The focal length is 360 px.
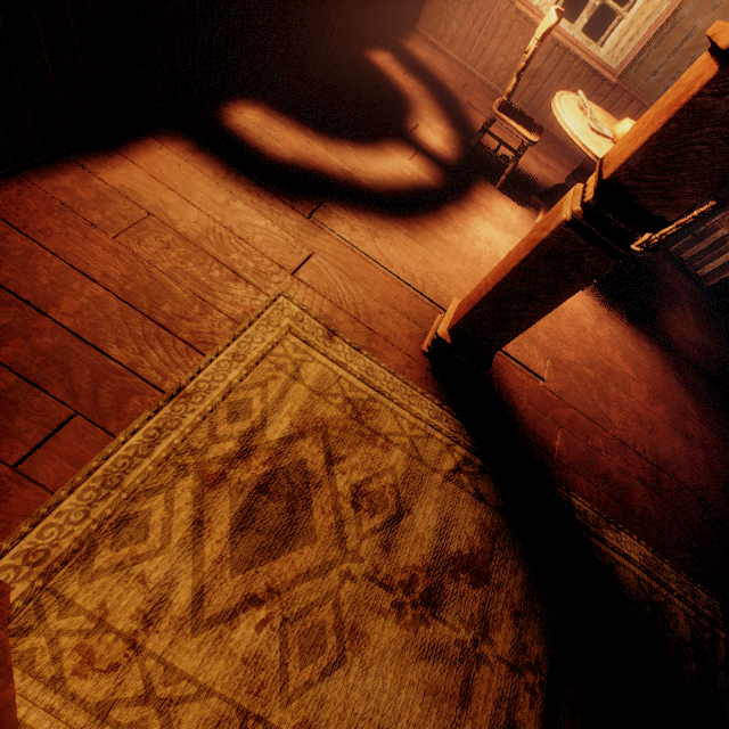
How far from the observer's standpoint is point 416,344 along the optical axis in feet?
7.45

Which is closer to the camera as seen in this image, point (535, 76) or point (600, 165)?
point (600, 165)

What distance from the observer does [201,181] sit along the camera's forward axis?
2221 mm

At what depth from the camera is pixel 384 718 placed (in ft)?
4.26

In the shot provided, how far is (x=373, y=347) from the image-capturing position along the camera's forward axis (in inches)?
83.6

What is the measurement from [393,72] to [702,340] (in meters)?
4.52

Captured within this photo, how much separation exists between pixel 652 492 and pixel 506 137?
13.9ft

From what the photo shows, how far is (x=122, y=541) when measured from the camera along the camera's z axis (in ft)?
4.12

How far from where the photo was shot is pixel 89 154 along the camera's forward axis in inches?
78.7

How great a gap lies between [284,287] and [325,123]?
1881mm

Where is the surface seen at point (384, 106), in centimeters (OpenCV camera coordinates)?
(20, -258, 365)

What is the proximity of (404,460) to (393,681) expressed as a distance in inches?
33.3

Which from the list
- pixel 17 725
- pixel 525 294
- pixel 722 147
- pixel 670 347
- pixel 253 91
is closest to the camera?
pixel 17 725

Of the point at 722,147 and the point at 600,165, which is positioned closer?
the point at 722,147

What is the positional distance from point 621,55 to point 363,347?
18.0 feet

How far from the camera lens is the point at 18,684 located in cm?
102

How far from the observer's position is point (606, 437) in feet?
8.36

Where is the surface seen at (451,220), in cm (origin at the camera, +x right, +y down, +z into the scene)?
(75, -123, 312)

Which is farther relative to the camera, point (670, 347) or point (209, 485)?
point (670, 347)

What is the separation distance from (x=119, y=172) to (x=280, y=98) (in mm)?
1632

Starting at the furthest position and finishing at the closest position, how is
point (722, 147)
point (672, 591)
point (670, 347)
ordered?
point (670, 347), point (672, 591), point (722, 147)

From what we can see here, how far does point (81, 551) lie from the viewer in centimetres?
120

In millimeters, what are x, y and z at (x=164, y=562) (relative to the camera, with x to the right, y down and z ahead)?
(-697, 689, 1271)
